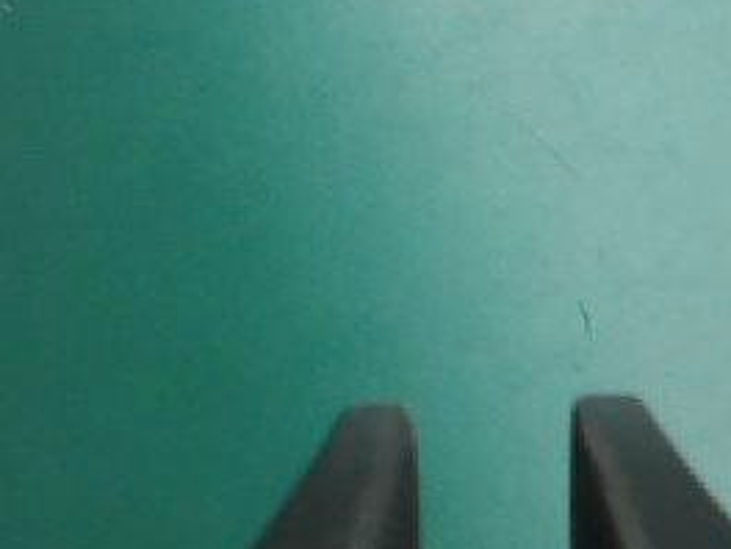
[request] depth of pixel (x=95, y=9)
[reply] 15.4 inches from the camera.
[request] Give me the depth of pixel (x=358, y=209).
[reply] It's roughly 13.3 inches from the lens.
[request] How far from the camera would you say pixel (x=145, y=347) is?
[reply] 13.2 inches, roughly.
[request] how far is it pixel (x=95, y=9) to pixel (x=145, y=347)
[reply] About 4.4 inches apart.
[request] What's the straight distance from pixel (x=624, y=112) over to pixel (x=613, y=170)?
[reply] roughly 0.7 inches
